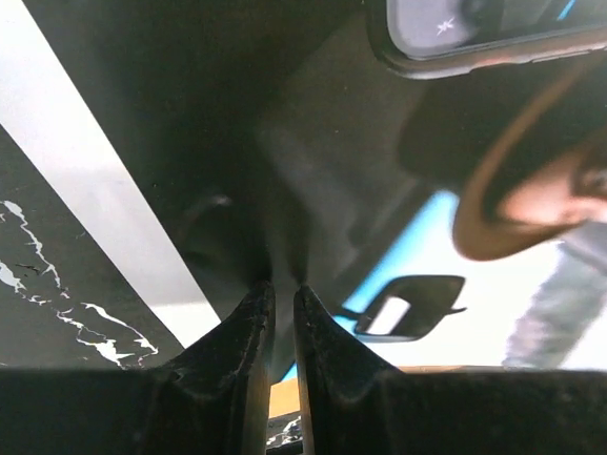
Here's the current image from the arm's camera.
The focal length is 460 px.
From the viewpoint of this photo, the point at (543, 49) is 10.6 centimetres away.
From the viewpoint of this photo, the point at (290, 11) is 8.5 centimetres away.
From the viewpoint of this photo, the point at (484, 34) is 9.9 centimetres away.
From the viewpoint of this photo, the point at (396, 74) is 10.2 centimetres away.
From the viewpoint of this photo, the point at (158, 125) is 9.7 centimetres away.
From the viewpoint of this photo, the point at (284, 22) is 8.6 centimetres away.
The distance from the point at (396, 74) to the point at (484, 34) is 2.0 centimetres.
